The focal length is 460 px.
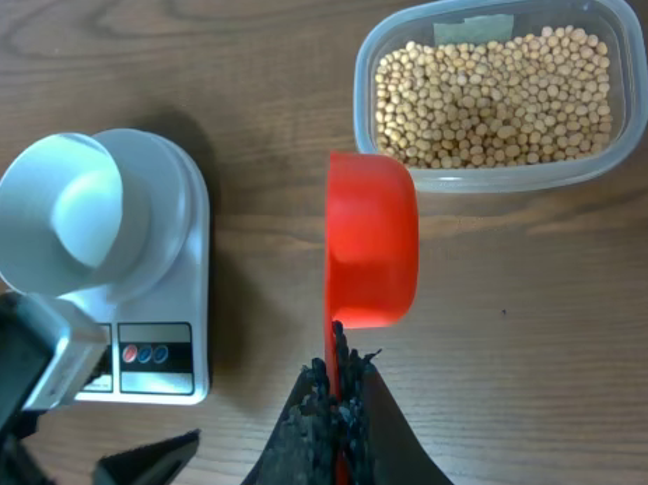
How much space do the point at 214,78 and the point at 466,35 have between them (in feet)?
0.721

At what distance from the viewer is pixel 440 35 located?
289mm

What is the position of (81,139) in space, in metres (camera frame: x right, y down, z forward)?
(-0.170, -0.073, 0.319)

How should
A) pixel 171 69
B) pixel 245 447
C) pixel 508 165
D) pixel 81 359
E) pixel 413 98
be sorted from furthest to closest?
pixel 171 69, pixel 245 447, pixel 413 98, pixel 508 165, pixel 81 359

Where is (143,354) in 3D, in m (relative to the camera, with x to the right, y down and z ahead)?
(-0.141, 0.087, 0.355)

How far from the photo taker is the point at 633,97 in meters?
0.239

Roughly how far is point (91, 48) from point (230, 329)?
318 mm

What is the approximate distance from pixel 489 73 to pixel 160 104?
0.935 feet

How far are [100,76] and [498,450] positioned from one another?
468mm

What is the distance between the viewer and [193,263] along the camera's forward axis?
35.0 centimetres

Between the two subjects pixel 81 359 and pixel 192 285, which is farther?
pixel 192 285

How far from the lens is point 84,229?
0.364 meters

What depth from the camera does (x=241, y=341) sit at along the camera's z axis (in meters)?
0.354

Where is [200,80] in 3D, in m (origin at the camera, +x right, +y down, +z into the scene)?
(-0.110, -0.145, 0.405)

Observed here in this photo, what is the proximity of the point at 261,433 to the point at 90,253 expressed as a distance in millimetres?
194

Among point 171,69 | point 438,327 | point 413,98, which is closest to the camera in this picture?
point 413,98

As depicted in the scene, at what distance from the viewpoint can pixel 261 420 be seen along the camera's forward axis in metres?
0.340

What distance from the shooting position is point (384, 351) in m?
0.323

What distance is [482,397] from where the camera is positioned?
0.301m

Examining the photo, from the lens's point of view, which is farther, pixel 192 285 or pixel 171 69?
pixel 171 69

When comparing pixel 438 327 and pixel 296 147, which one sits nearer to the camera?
pixel 438 327

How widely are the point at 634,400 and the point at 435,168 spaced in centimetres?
18.8

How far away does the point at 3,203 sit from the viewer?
33.8 cm
